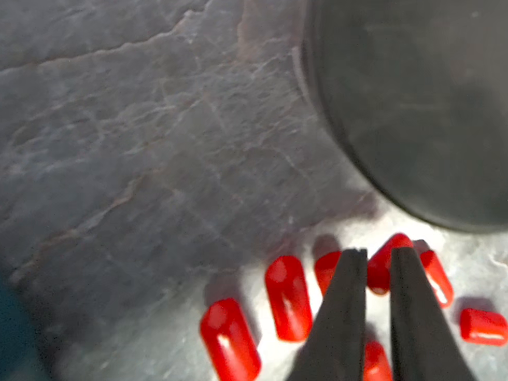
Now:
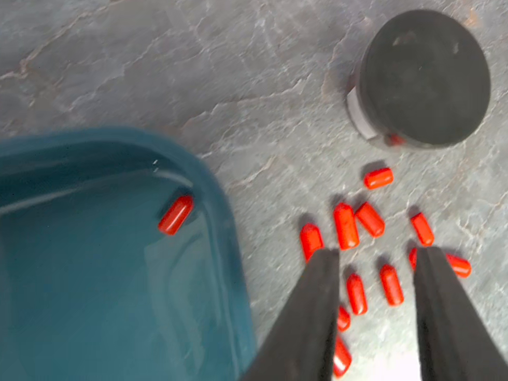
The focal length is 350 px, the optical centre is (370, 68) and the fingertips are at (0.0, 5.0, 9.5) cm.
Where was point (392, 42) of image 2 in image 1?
out of view
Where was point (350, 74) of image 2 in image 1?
[300, 0]
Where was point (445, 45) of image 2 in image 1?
out of view
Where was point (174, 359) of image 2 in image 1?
out of view
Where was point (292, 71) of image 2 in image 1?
out of view
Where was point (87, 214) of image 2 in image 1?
out of view
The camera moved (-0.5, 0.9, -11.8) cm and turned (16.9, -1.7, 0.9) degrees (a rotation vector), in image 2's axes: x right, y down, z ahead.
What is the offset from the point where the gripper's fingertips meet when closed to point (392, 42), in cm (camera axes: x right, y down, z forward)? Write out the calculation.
Same point in image 1: out of view, so can't triangulate
Estimated depth ≈ 17.9 cm
Right of the camera = (x − centre x) × depth ÷ focal length = (392 − 370) × 17.9 ÷ 350 = 1.1 cm
Down from the camera = (y − centre y) × depth ÷ focal length = (42 − 68) × 17.9 ÷ 350 = -1.3 cm
From the fingertips = (right, down, depth) − fingertips = (1.1, -1.3, 17.9) − (0.0, 5.0, 9.5) = (1.1, -6.3, 8.4) cm
Would the fingertips close on that exact spot? no
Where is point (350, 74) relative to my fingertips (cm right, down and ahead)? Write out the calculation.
Same point in image 1: (300, 0)
Lens distortion: small
With the camera's turn undone = (300, 0) rotated by (-16.9, 1.7, -0.9) degrees = (311, 105)
Shift in x = 311 − 350 = -39 px
Pixels from centre = 311 − 370 = -59 px
Depth = (focal length × move right − pixels from centre × move ahead) ÷ shift = (350 × (-0.5) − (-59) × (-11.8)) ÷ (-39) = (-175 − 696.2) ÷ (-39) = -871.2 ÷ (-39) = 22.3 cm
Right of the camera = (x − centre x) × depth ÷ focal length = (350 − 370) × 22.3 ÷ 350 = -1.3 cm
Down from the camera = (y − centre y) × depth ÷ focal length = (74 − 68) × 22.3 ÷ 350 = 0.4 cm
From the fingertips = (right, down, depth) − fingertips = (-1.3, 0.4, 22.3) − (0.0, 5.0, 9.5) = (-1.3, -4.6, 12.8) cm
Would the fingertips close on that exact spot? no
